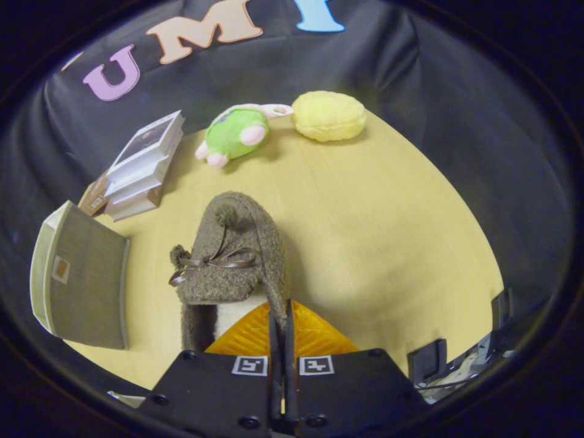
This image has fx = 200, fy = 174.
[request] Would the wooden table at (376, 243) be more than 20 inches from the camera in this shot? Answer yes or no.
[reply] No.
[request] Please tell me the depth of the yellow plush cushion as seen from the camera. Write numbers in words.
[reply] Fourteen inches.
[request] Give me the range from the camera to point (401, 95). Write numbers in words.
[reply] Twenty-three inches.
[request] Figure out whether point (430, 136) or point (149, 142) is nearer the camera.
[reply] Point (149, 142).
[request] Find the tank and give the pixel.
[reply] No tank in this image.
